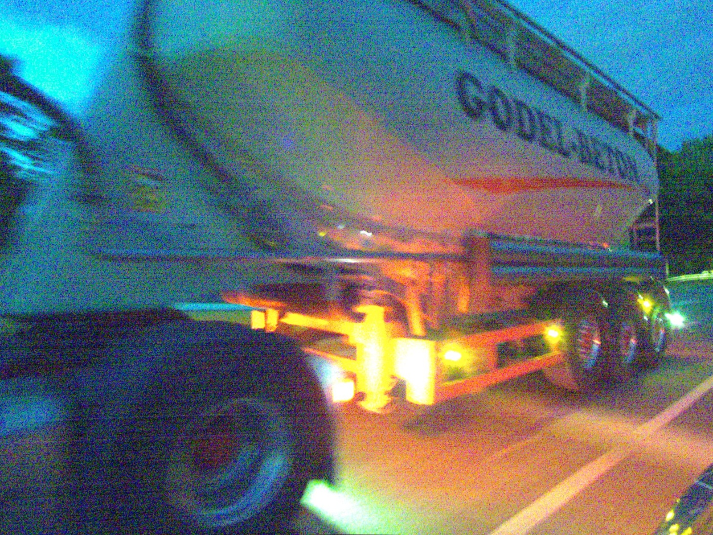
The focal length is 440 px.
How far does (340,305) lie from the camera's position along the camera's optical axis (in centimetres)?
368

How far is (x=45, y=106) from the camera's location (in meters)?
2.33

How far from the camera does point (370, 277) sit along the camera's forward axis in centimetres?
318

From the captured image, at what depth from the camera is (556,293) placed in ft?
16.7

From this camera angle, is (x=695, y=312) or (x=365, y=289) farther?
(x=695, y=312)

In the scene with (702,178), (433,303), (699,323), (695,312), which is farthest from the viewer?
(702,178)

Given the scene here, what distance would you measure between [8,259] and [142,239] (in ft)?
2.36

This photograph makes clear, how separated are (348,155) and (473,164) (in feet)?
3.64

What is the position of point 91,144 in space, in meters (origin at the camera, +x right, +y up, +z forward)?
(-1.53, 0.69, 2.54)

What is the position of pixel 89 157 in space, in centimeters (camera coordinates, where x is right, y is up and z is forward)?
(-157, 63, 258)

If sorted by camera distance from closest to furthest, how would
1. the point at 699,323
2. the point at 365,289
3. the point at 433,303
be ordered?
the point at 365,289 < the point at 433,303 < the point at 699,323

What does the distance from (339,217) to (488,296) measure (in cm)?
204

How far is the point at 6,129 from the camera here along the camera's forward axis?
7.69 feet

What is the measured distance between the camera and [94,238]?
2.63m

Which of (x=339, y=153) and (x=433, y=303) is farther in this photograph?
(x=433, y=303)

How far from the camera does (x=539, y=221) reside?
177 inches

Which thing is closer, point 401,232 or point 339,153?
point 339,153

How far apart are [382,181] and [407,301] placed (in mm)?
1064

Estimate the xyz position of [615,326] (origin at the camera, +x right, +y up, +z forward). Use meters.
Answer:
(3.18, -0.69, 5.47)

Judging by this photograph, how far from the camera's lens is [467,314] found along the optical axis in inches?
173

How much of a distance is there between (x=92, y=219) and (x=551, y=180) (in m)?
3.91

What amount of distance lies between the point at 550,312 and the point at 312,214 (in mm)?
3195

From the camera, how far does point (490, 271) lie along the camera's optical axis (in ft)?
12.7
